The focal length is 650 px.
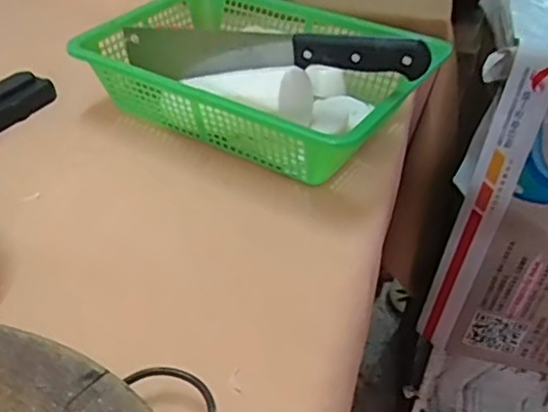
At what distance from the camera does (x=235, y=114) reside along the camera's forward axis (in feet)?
1.73

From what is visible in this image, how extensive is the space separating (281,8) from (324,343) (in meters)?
0.42

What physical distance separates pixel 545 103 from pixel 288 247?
0.38m

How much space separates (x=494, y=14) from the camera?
910 millimetres

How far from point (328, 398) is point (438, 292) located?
21.87 inches

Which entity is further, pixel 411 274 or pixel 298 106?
pixel 411 274

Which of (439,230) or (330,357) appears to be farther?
(439,230)

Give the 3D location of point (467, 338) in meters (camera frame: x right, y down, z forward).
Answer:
(0.272, 0.188, 0.943)

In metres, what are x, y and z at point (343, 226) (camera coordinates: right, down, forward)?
(0.055, 0.017, 0.530)

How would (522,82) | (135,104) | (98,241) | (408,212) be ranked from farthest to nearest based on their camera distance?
(408,212), (522,82), (135,104), (98,241)

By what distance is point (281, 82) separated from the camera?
54.2 centimetres

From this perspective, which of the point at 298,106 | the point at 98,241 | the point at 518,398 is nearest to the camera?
the point at 98,241

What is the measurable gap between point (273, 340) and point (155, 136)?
0.28m

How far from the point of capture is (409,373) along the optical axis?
104.1 centimetres

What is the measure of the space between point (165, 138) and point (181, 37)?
3.75 inches

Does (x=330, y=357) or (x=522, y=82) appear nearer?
(x=330, y=357)

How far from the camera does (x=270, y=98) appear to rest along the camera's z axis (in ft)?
1.78

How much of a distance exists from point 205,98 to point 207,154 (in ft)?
0.23

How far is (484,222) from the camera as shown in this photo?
82.2cm

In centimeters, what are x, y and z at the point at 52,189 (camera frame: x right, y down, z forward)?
(-18.9, -1.4, 53.7)

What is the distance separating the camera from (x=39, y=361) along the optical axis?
1.139 ft

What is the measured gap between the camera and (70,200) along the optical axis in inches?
20.89

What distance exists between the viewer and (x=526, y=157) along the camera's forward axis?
760 mm
